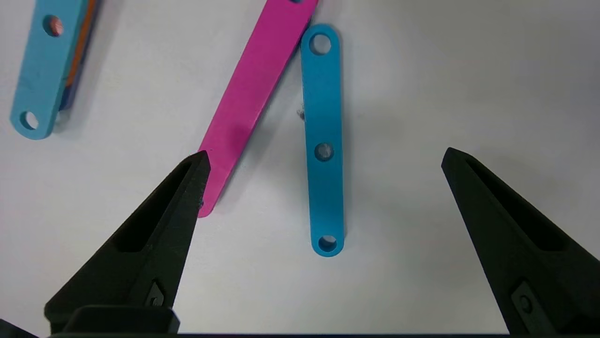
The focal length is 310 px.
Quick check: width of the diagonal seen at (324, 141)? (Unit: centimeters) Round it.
2
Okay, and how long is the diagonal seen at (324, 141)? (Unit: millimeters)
115
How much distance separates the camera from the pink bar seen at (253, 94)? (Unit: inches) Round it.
6
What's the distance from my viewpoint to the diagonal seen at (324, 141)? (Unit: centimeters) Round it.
15
